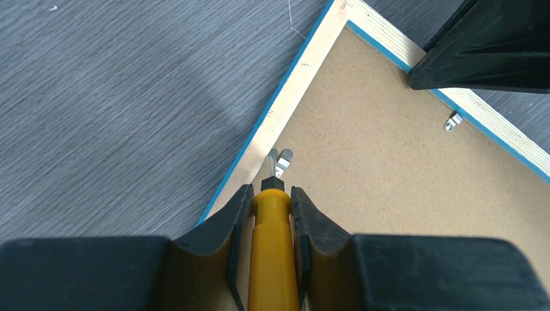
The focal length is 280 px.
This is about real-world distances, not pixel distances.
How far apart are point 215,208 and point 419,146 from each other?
0.525 feet

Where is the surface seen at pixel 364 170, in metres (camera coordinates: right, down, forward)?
(0.067, 0.010, 0.209)

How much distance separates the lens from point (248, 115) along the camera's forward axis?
19.5 centimetres

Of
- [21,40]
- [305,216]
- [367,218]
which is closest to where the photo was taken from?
[305,216]

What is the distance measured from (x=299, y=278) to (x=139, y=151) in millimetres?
142

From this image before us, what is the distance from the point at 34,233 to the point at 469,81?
29.5 centimetres

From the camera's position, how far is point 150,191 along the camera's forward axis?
0.189 m

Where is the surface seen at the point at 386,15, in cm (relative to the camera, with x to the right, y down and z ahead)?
(8.2, -10.5, 20.4)

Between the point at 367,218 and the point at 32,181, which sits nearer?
the point at 32,181

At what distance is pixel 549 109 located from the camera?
0.248 m

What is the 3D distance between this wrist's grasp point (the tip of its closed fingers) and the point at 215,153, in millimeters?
62

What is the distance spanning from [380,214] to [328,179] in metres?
0.054

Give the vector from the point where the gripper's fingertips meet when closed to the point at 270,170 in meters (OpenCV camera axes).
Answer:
(0.000, -0.009, 0.039)

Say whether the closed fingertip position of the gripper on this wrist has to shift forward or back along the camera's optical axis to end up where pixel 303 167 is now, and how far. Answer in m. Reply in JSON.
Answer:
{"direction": "forward", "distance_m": 0.049}

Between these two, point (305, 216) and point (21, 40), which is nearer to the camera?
point (305, 216)

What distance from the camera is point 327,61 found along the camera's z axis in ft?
0.625

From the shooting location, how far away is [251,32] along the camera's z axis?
18.7 cm

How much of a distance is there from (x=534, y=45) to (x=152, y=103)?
0.218 m

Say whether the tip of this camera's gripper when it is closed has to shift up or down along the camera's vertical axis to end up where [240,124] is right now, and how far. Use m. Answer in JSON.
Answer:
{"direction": "up", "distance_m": 0.041}

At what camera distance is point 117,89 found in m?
0.176

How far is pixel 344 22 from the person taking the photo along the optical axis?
179 mm

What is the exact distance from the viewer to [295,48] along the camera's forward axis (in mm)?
195

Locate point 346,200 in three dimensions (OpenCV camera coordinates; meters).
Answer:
(0.054, 0.032, 0.210)

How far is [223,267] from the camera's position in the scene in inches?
2.56

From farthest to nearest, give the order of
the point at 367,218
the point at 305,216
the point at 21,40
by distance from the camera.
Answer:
the point at 367,218, the point at 21,40, the point at 305,216

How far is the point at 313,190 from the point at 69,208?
0.163 metres

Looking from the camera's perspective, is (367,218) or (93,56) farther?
(367,218)
